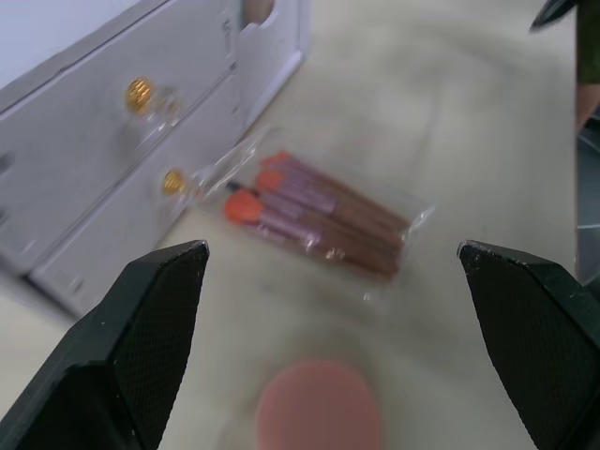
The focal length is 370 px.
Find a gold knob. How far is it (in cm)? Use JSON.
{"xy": [141, 91], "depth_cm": 14.5}
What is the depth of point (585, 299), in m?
0.064
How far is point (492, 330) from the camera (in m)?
0.084
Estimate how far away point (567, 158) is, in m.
0.274
